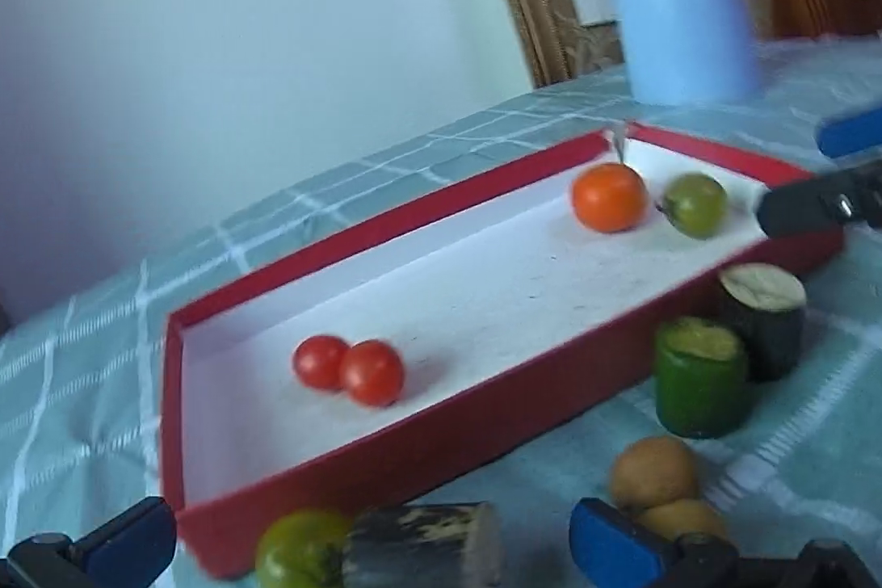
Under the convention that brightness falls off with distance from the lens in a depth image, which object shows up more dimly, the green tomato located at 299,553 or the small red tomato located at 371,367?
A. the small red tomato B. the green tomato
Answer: A
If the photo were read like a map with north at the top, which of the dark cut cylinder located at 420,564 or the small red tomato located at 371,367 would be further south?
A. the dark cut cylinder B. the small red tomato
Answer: A
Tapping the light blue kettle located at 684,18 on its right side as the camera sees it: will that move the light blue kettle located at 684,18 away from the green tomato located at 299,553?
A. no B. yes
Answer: A
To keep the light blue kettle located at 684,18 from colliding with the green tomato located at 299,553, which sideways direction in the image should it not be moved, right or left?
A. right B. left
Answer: B
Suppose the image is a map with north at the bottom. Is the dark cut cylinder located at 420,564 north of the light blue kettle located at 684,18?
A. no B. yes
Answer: B
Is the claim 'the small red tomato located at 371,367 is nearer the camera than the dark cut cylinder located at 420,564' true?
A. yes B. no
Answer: B
